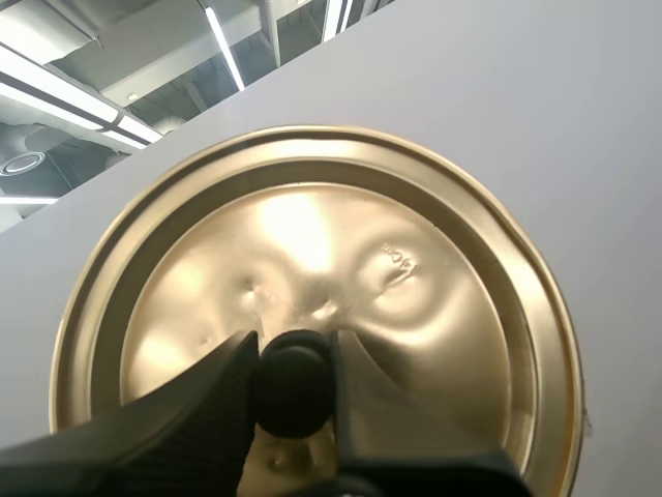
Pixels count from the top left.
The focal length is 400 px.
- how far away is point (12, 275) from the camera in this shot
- 14.5 in.
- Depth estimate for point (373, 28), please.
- 14.3 in.
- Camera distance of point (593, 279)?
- 16.0 in.
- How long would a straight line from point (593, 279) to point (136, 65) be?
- 84.7 in.
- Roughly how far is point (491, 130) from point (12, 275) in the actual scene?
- 18.3 in.
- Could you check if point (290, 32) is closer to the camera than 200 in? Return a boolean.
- True
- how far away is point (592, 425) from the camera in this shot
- 16.8 in.
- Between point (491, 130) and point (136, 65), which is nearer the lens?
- Point (491, 130).
